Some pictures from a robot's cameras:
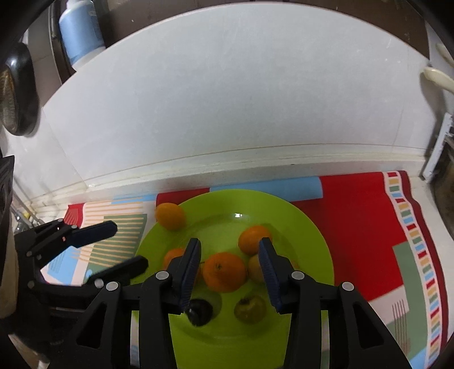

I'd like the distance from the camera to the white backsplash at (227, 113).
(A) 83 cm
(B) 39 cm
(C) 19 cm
C
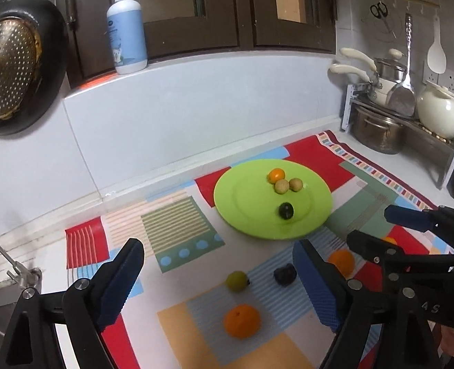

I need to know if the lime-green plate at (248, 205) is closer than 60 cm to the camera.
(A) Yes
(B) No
A
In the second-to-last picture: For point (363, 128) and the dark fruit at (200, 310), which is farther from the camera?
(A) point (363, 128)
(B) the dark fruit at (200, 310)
A
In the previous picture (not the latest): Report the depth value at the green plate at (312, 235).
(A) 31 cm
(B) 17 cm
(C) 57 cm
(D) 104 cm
B
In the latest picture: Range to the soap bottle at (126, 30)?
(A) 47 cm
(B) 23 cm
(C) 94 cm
B
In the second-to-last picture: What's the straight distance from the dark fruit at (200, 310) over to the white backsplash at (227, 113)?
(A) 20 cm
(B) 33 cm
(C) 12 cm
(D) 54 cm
A
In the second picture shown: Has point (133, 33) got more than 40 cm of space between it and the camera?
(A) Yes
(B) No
B
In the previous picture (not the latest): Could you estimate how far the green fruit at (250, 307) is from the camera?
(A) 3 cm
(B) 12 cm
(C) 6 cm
B
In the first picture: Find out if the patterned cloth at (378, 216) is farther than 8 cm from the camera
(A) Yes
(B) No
A
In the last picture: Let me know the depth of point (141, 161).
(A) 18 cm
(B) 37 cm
B
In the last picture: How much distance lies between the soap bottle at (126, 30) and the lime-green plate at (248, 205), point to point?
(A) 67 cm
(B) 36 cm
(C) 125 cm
B
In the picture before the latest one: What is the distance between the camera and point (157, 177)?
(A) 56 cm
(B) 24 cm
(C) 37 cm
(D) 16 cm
B
